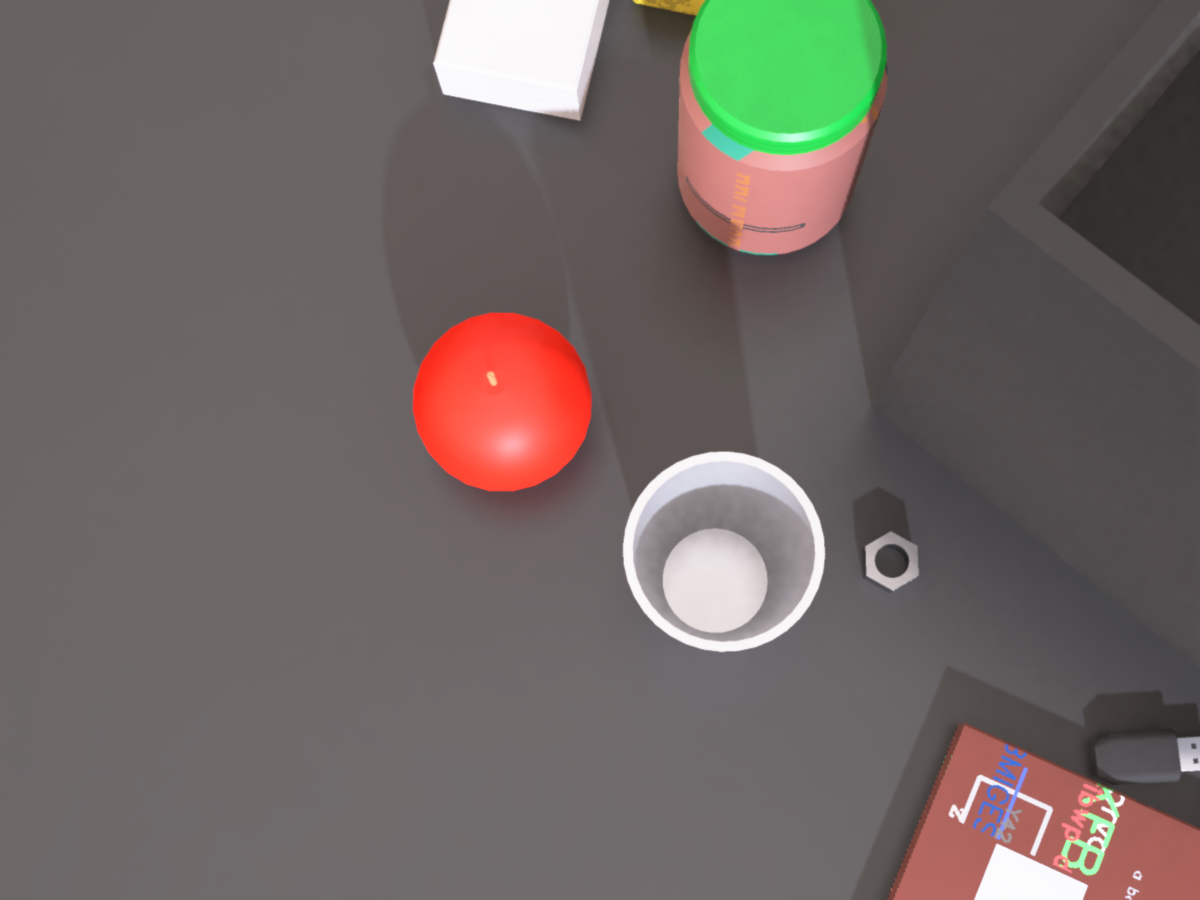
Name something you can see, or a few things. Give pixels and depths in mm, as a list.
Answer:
- jar (777,117): 502 mm

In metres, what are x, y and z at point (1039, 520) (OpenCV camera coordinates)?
(0.161, 0.026, 0.565)

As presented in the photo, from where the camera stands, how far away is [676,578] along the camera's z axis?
1.917 feet

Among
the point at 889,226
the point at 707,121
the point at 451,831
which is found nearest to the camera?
the point at 707,121

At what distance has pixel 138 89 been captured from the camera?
0.637 m

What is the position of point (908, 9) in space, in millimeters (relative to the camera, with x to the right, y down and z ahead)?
(126, -180, 630)

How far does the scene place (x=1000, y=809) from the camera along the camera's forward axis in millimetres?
555

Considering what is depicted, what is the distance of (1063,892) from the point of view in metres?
0.548

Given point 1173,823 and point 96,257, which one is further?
point 96,257

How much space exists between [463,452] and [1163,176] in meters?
0.298

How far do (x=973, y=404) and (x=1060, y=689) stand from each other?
0.131 meters

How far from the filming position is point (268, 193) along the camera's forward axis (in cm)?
62.6

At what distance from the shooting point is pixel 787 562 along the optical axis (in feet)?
1.784

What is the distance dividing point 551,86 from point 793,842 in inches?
11.83

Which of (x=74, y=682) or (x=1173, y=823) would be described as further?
(x=74, y=682)

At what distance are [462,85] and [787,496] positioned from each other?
226 mm

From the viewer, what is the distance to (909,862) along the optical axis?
0.552 meters

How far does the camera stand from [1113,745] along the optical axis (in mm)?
560
